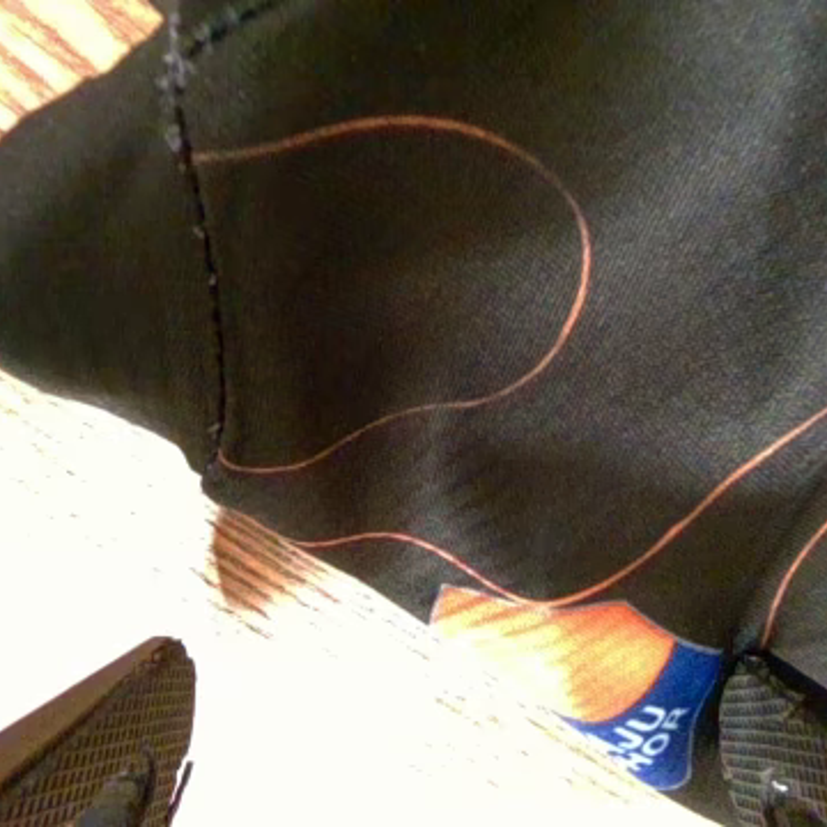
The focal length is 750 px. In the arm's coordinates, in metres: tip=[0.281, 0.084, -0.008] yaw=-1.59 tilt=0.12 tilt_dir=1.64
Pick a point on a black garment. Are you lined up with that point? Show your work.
Black garment: at (662, 336)
Spot straight below the gripper: (460, 658)
Offset right in the picture ≈ 0.020 m
Offset up in the picture ≈ 0.046 m
Picture right, in the arm's axes = (cos(yaw), sin(yaw)) = (cos(-1.59), sin(-1.59)) = (-0.019, -1.000)
Picture up, in the arm's axes = (-sin(yaw), cos(yaw)) = (1.000, -0.019)
Move = offset right × picture right + offset up × picture up = 0.020 × (-0.019, -1.000) + 0.046 × (1.000, -0.019) = (0.046, -0.021) m
Goal = tip + move = (0.281, 0.084) + (0.046, -0.021) = (0.327, 0.063) m
Length of the move = √(0.046² + (-0.021)²) = 0.051 m
Lined up (within 0.02 m)? 0.051 ≥ 0.02, so no
